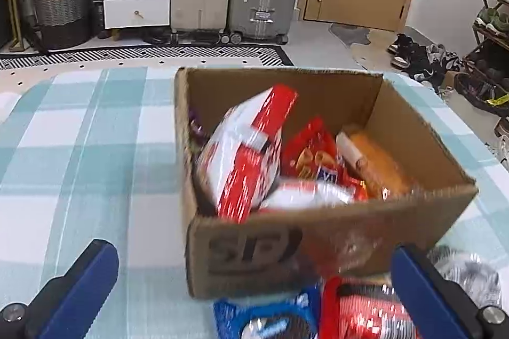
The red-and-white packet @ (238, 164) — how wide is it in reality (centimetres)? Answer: I'd put it at 4.3 cm.
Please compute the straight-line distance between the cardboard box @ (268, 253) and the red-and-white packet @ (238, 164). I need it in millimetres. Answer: Around 55 mm.
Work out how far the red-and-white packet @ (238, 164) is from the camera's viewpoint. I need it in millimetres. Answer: Estimated at 181 mm.
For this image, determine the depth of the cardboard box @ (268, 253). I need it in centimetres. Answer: Close to 18.4 cm.
